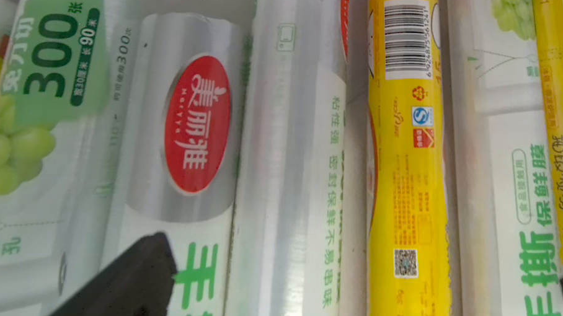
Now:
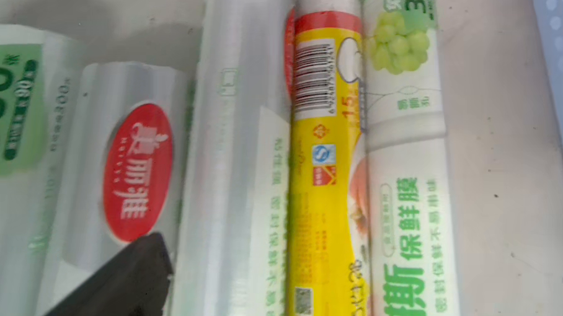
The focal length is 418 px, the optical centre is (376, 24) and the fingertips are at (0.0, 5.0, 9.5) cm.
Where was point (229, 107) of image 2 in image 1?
[286, 63]
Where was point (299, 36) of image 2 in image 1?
out of view
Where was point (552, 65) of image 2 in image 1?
out of view
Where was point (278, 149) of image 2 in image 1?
[336, 108]
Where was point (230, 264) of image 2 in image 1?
[288, 221]
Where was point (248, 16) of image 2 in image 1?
out of view
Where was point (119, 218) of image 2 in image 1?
[181, 168]
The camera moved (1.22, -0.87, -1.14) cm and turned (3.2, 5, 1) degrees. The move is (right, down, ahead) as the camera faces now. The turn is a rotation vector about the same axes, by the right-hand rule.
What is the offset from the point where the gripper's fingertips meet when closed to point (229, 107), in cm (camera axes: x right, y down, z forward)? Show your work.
Same point in image 1: (286, 63)
Lens distortion: small
With the camera's turn undone = (286, 63) rotated by (-3.2, -5, -1) degrees = (247, 90)
Shift in x = 247 - 229 = 18 px
Pixels from centre = 247 - 376 = -129 px
Depth = (focal length × move right - pixels from centre × move ahead) / shift = (418 × 1.22 - (-129) × (-1.14)) / 18 = (509.96 - 147.06) / 18 = 362.9 / 18 = 20.2 cm
Right of the camera ≈ -7.1 cm
Down from the camera ≈ 3.8 cm
From the fingertips = (right, down, depth) - fingertips = (-7.1, 3.8, 20.2) - (0.0, 5.0, 9.5) = (-7.1, -1.2, 10.7) cm
Between the fingers? no
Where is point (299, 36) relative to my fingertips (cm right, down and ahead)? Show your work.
Same point in image 1: out of view, so can't triangulate
Depth by eye ≈ 23.4 cm
Right of the camera = (x - centre x) × depth / focal length = (299 - 376) × 23.4 / 418 = -4.3 cm
Down from the camera = (y - centre y) × depth / focal length = (36 - 24) × 23.4 / 418 = 0.7 cm
From the fingertips = (right, down, depth) - fingertips = (-4.3, 0.7, 23.4) - (0.0, 5.0, 9.5) = (-4.3, -4.3, 13.9) cm
Between the fingers? no
